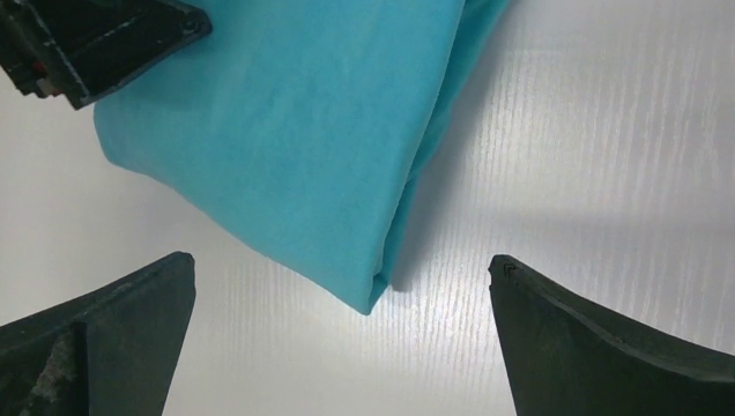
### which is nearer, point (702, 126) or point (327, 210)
Point (702, 126).

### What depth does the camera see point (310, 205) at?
0.250 m.

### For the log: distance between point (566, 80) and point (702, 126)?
0.053 m.

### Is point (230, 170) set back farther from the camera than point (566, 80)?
Yes.

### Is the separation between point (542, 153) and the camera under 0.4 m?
Yes.

